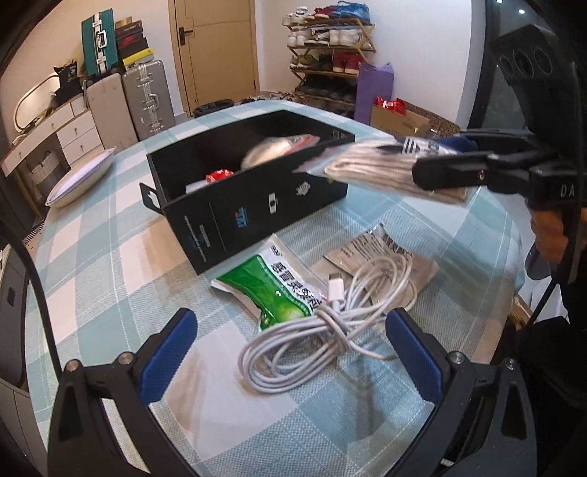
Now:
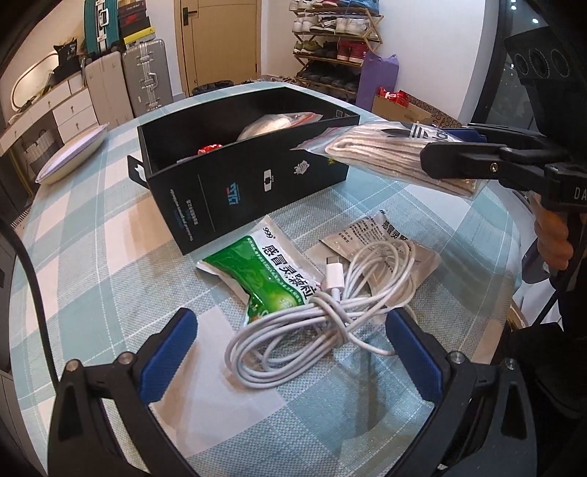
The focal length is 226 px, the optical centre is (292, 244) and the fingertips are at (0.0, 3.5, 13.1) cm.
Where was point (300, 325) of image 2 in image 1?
[306, 333]
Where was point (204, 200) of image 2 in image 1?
[215, 225]
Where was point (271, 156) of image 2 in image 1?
[274, 180]
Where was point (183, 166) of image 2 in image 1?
[195, 195]
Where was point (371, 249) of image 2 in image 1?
[372, 264]
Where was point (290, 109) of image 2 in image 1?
[290, 131]
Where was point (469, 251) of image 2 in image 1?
[467, 256]
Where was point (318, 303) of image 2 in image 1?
[320, 315]
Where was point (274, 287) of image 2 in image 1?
[283, 302]
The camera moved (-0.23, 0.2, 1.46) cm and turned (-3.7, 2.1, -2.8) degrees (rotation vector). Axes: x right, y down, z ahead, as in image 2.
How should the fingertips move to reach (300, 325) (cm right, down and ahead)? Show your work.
Match in image 1: (306, 333)
Lens distortion: small
Corrected for the turn = (306, 333) rotated by (3.7, -2.1, 2.8) degrees = (294, 317)
Disparity in y = 317 - 325 = -8 px, too small to triangulate
Estimated depth ≈ 10.7 cm
Right of the camera ≈ 0.4 cm
Down from the camera ≈ 4.0 cm
From the fingertips = (right, down, depth) - fingertips = (0.4, 4.0, 10.7) - (0.0, 3.5, 13.1) = (0.4, 0.5, -2.4) cm
Would the fingertips close on that exact spot? yes
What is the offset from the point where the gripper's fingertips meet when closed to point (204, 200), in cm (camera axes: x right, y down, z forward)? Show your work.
Match in image 1: (215, 225)
Lens distortion: small
Corrected for the turn = (215, 225) rotated by (3.7, -2.1, 2.8) degrees = (206, 206)
Disparity in y = 206 - 200 = 6 px, too small to triangulate
Estimated depth ≈ 14.0 cm
Right of the camera ≈ -5.8 cm
Down from the camera ≈ -2.9 cm
From the fingertips = (right, down, depth) - fingertips = (-5.8, -2.9, 14.0) - (0.0, 3.5, 13.1) = (-5.8, -6.4, 0.9) cm
Would the fingertips close on that exact spot? no
